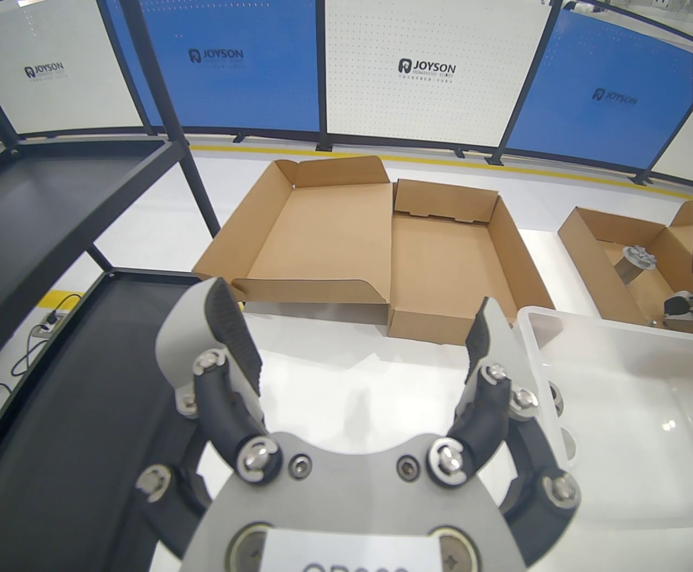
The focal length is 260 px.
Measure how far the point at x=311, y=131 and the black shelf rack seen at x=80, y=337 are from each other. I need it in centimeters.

Taking depth into account, the point at x=311, y=131 and the black shelf rack seen at x=80, y=337 are 197.5 cm apart.

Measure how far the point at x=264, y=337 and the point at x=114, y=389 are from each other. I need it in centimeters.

Taking depth into account, the point at x=264, y=337 and the point at x=114, y=389 are 38.8 cm apart.

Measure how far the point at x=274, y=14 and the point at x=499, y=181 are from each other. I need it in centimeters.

Taking depth into account, the point at x=274, y=14 and the point at x=499, y=181 are 187.4 cm apart.

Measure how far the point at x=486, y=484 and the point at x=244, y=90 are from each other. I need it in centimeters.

Taking depth into account, the point at x=486, y=484 and the point at x=244, y=90 are 233.8 cm apart.

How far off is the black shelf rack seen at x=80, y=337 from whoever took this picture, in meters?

The estimated depth of the black shelf rack seen at x=80, y=337 from the camera is 0.568 m.

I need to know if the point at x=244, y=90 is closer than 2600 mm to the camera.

yep

